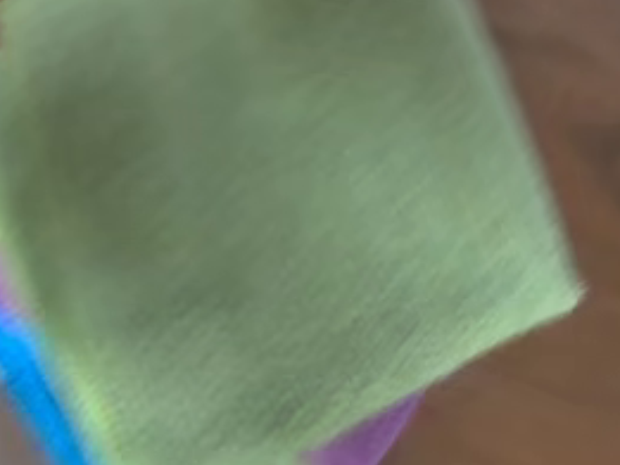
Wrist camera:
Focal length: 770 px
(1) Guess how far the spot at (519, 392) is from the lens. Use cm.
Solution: 34.0
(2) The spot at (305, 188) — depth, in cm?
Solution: 20.6
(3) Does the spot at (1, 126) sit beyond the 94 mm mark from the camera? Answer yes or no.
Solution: yes
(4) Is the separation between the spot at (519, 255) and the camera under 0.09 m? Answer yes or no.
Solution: no
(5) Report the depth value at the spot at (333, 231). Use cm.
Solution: 20.7
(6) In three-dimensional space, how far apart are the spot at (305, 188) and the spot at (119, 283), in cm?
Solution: 5.4
